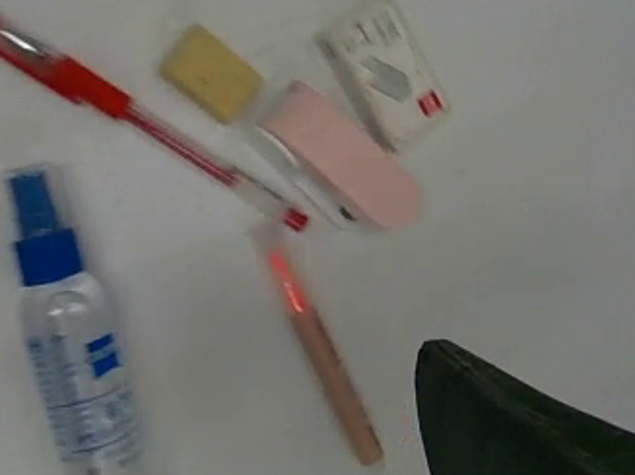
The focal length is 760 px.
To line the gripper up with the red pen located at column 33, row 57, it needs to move 6 cm left.
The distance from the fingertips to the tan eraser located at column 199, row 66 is 15 cm.
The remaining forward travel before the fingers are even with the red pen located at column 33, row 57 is 14 cm.
